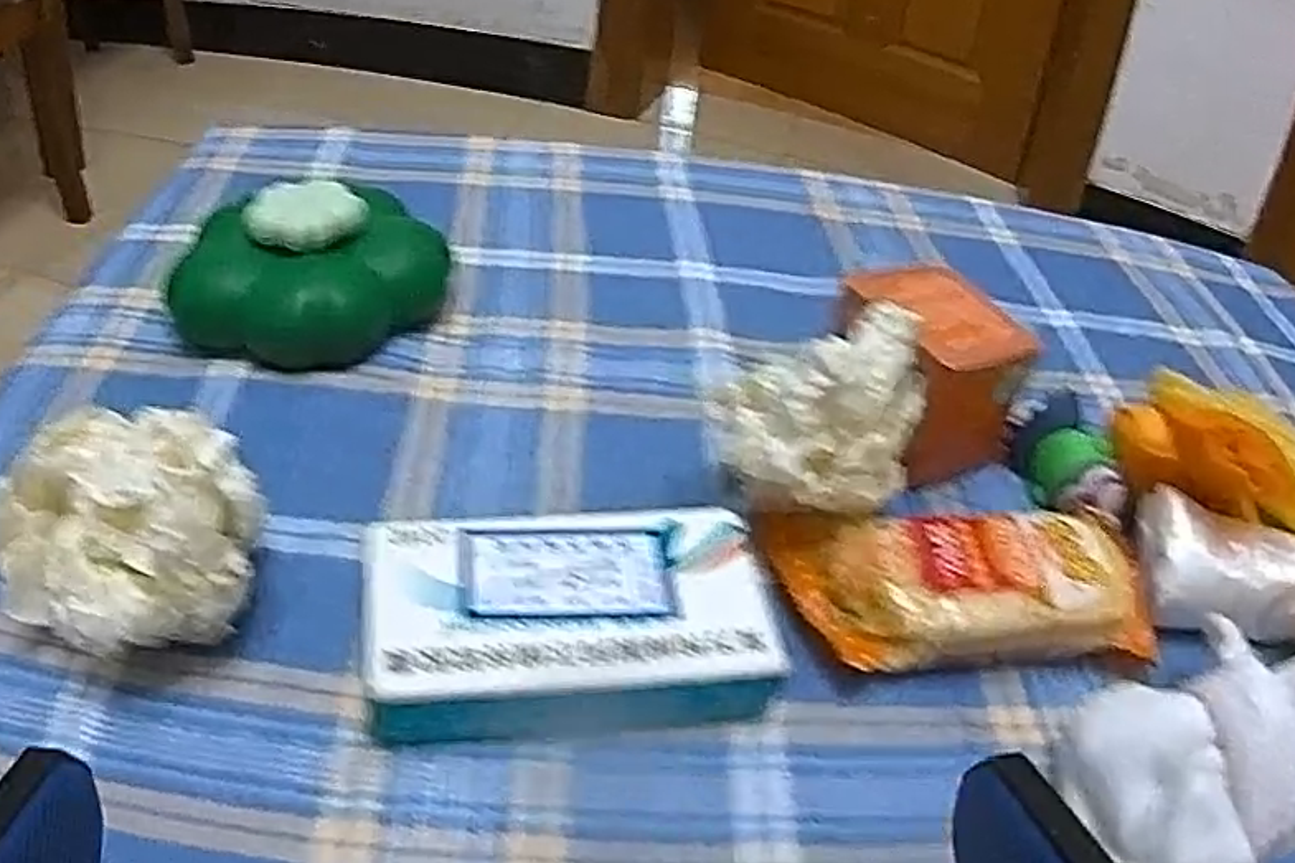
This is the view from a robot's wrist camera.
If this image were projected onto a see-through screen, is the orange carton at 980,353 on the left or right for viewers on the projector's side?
Right.
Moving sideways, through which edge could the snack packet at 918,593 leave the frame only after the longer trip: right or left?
Left.
